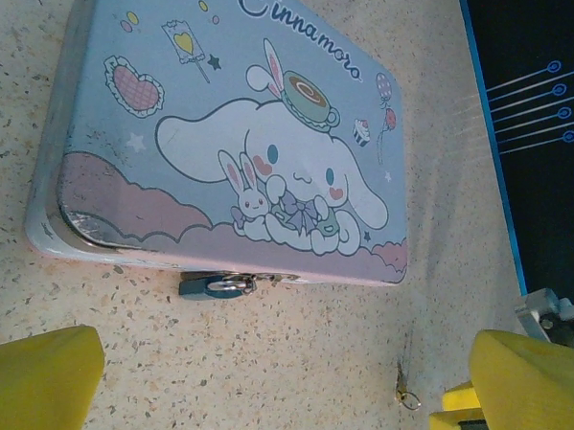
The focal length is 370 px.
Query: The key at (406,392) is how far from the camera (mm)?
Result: It's roughly 319 millimeters from the lens.
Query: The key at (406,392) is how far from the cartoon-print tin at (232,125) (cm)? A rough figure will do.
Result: My estimate is 29 centimeters.
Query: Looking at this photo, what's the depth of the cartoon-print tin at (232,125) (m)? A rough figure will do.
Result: Looks like 0.14 meters.
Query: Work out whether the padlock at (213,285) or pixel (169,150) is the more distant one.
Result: Farther: the padlock at (213,285)
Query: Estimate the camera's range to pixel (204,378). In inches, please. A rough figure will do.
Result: Roughly 8 inches from the viewpoint.
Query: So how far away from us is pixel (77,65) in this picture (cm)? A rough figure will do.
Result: Depth: 10 centimeters.
